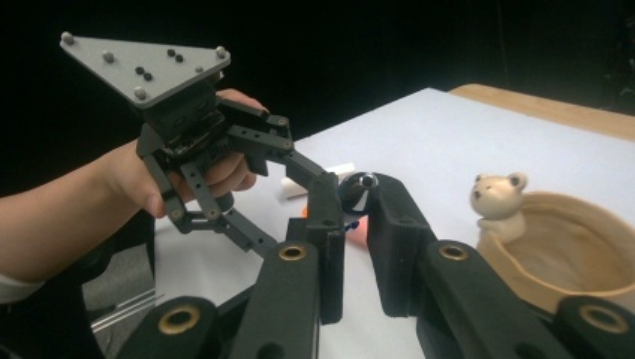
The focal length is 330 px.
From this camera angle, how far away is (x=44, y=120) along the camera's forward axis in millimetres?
810

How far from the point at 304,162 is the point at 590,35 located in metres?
1.496

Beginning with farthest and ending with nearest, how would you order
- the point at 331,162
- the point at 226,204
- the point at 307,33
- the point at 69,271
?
the point at 307,33 → the point at 331,162 → the point at 69,271 → the point at 226,204

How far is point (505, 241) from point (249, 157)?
0.589 ft

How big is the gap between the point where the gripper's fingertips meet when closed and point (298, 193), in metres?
0.279

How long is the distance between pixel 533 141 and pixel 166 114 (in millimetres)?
398

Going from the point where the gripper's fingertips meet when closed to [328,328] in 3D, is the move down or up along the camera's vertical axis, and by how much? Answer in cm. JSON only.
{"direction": "down", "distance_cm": 10.4}

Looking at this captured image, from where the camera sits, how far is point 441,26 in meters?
1.328

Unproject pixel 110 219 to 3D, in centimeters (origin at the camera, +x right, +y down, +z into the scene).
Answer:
(-19.6, 3.7, 30.4)

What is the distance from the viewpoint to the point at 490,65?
4.624 feet

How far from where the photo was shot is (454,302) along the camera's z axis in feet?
0.185

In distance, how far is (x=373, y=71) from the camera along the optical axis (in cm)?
123.7

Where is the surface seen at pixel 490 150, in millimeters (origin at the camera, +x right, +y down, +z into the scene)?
(208, -35, 392)

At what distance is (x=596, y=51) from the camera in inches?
48.00

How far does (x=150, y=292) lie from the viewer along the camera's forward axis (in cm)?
115.3

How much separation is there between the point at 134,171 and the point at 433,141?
0.356m

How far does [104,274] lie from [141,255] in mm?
147

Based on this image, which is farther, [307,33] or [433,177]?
[307,33]

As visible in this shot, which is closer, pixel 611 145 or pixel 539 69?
pixel 611 145

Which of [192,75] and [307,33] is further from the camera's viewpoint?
[307,33]

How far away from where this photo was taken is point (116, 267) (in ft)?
4.301

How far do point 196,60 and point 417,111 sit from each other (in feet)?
1.332

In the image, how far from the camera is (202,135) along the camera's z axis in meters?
0.232

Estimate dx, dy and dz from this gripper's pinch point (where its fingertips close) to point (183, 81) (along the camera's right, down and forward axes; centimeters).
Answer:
(-9.0, -6.6, 8.4)

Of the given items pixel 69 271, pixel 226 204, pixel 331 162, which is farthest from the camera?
pixel 331 162

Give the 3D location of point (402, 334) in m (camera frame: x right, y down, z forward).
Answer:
(0.058, 0.108, 0.225)

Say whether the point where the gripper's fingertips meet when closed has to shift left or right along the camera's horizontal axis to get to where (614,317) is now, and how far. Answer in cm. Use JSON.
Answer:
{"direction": "right", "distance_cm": 4.0}
